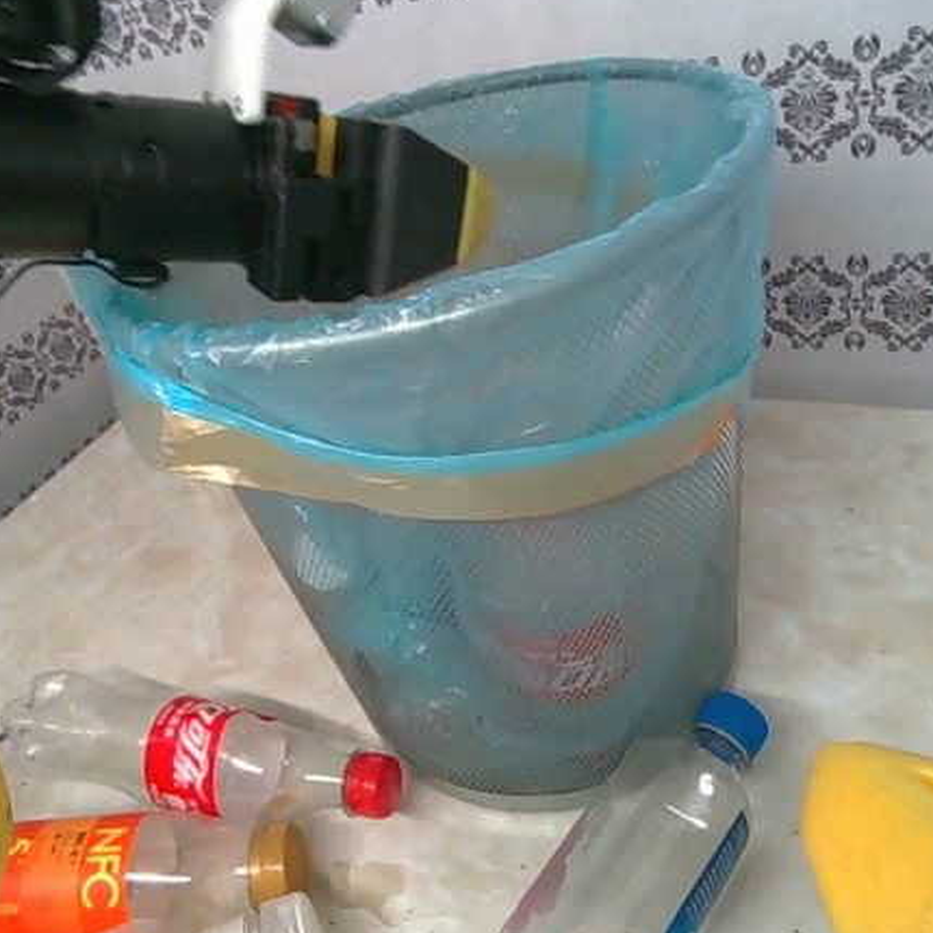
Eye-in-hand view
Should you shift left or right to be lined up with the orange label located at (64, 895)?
left

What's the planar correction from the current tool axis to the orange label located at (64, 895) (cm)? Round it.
Move the gripper 15 centimeters left and 27 centimeters down.

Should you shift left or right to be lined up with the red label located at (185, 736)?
left

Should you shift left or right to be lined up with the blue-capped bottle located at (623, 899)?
right

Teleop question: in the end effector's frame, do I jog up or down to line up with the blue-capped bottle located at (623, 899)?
The gripper should go down.

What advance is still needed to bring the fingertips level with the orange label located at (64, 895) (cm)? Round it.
Something like 19 centimeters.

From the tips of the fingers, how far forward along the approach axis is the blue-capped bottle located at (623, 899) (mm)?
Roughly 162 millimeters ahead of the tips.

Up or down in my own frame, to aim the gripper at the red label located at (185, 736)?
In the end effector's frame, the vertical direction toward the red label located at (185, 736) is down.

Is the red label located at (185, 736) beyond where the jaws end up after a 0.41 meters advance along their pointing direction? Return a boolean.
False

